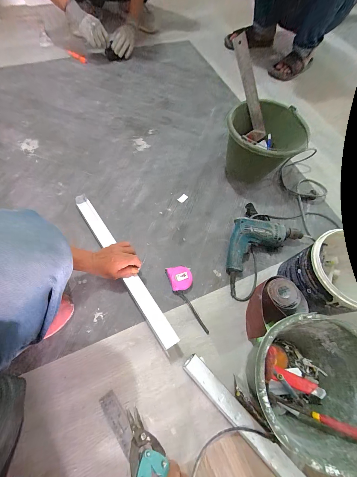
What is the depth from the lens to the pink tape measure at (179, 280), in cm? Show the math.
Edge pixels: (166, 275), (192, 275)
Actual size across the line of sight: about 7.4 cm
Size in the image = 192 - 166 = 26 px
Focal length: about 210 px
Depth = focal length * actual size / size in the image = 210 * 7.4 / 26 = 59.8 cm
